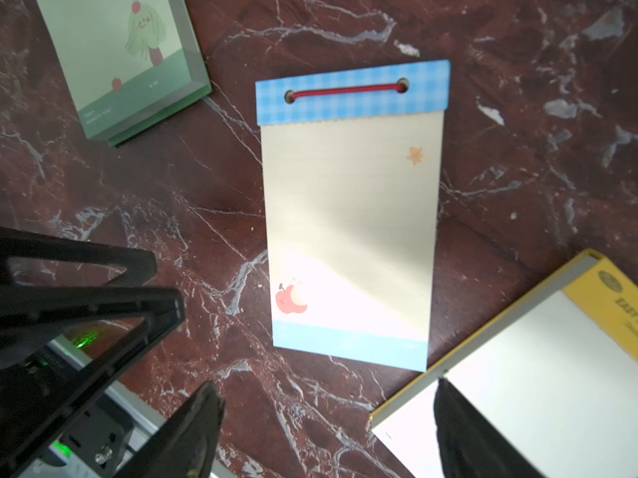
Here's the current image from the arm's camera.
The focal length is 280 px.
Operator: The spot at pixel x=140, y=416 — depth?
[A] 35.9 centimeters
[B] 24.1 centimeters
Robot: [B] 24.1 centimeters
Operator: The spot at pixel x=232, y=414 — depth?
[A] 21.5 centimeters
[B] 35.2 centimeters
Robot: [A] 21.5 centimeters
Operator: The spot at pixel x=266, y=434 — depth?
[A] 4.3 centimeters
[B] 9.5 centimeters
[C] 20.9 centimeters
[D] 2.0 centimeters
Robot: [C] 20.9 centimeters
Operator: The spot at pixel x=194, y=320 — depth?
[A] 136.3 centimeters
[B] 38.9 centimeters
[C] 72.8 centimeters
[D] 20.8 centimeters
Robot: [D] 20.8 centimeters
